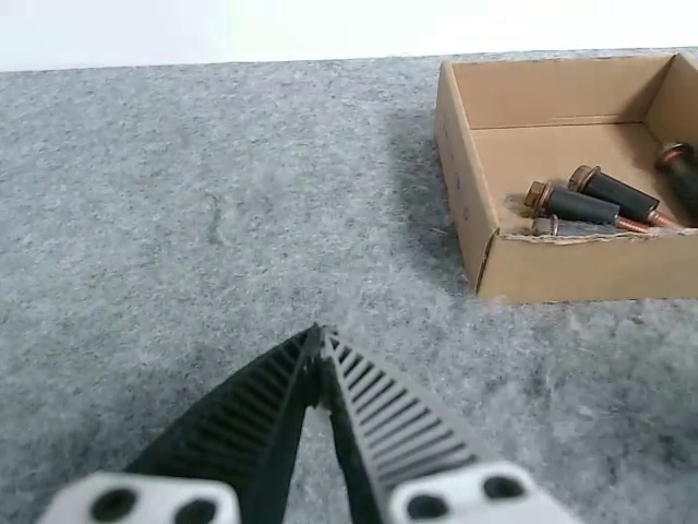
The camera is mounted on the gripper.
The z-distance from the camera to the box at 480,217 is 0.22 m.
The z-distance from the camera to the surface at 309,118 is 0.36 m.
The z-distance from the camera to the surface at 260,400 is 0.10 m.
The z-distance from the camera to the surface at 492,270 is 0.22 m.
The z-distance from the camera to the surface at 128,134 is 0.36 m.
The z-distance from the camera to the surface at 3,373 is 0.22 m.
